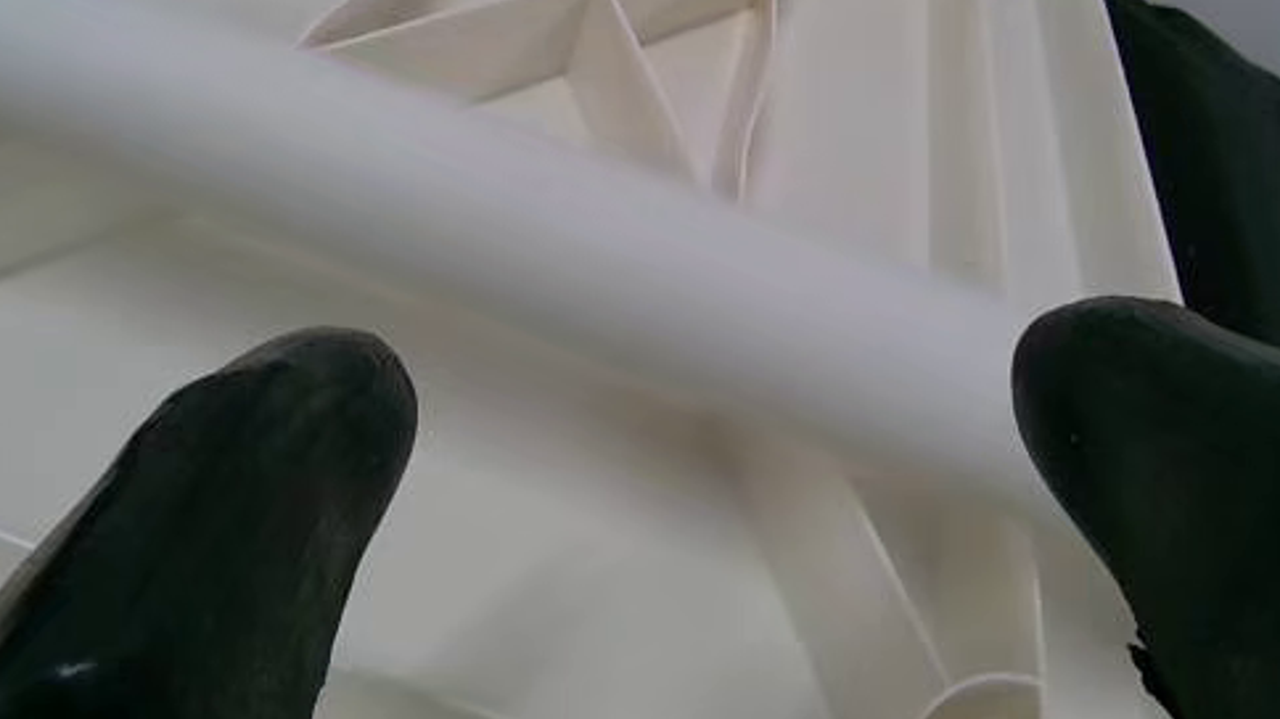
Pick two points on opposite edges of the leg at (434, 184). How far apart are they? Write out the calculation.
True size ≈ 2.5 cm
Edge pixels: (400, 275), (463, 107)
Size in pixels = √((463 − 400)² + (275 − 107)²) = 179 px
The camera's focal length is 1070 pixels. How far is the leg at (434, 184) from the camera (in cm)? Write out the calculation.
Depth = focal length × true size ÷ size in pixels = 1070 × 2.5 ÷ 179 = 14.9 cm
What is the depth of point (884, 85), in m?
0.300
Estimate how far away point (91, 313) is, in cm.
17.2
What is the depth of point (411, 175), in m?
0.142
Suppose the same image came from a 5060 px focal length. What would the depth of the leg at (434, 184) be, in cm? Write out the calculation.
Depth = focal length × true size ÷ size in pixels = 5060 × 2.5 ÷ 179 = 70.7 cm
